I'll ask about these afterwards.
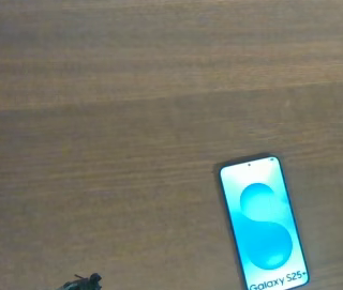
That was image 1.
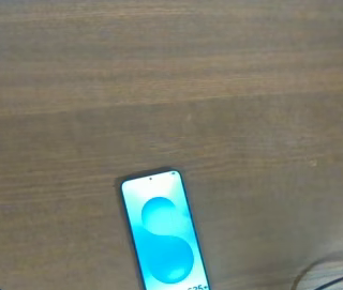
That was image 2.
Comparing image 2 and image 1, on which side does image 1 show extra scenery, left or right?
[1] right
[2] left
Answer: 2
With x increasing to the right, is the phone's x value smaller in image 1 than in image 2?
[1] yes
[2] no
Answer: 2
